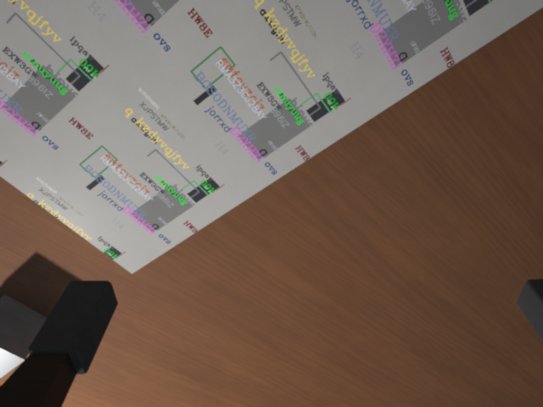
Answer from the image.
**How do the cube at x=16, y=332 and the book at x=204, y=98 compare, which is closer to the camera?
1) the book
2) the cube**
1)

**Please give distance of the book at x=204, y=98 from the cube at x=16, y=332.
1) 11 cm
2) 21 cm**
2)

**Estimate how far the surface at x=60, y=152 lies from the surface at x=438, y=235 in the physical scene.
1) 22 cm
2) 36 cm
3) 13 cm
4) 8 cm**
1)

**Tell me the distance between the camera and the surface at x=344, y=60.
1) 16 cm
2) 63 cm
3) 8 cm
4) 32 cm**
1)

